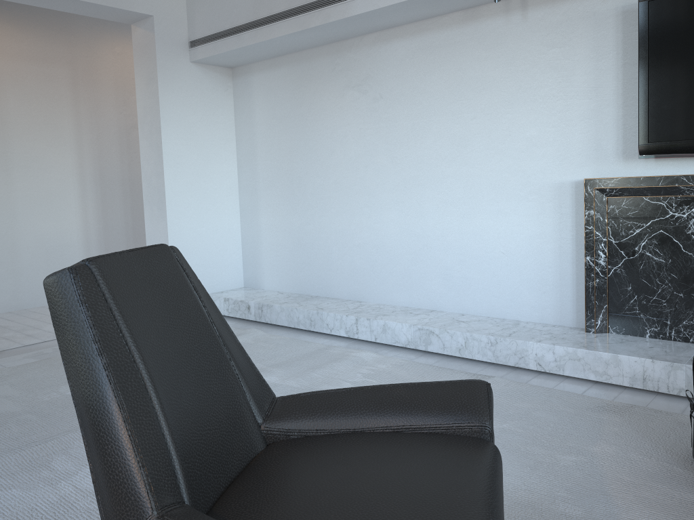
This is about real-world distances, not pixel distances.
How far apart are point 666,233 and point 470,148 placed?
1120 mm

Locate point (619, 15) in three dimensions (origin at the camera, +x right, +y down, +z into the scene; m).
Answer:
(1.29, -1.04, 2.84)

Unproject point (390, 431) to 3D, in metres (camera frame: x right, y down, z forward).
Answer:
(0.10, 0.45, 1.39)

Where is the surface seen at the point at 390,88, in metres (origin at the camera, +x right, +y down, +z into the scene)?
(0.27, -0.92, 3.74)

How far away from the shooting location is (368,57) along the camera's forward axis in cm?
383

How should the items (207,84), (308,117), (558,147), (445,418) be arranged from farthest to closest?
1. (207,84)
2. (308,117)
3. (558,147)
4. (445,418)

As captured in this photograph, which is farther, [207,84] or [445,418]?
[207,84]

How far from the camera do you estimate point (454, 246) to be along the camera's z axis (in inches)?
139

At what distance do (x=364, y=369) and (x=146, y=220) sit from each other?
229 cm

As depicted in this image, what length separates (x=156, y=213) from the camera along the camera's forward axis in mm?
4394

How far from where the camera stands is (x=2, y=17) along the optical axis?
4918 millimetres

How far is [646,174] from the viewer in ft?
9.27

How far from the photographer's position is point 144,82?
4.34 m

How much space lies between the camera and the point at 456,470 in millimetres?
1172

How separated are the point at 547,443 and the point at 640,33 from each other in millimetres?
1834

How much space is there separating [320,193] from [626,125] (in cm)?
204

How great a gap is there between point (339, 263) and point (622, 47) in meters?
2.17

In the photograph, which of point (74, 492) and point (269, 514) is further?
point (74, 492)

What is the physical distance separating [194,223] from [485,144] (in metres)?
2.26

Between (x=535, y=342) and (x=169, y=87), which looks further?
(x=169, y=87)

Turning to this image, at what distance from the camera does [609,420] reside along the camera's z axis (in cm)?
227

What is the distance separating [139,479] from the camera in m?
0.96

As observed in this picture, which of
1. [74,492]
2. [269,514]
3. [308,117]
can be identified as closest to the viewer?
[269,514]
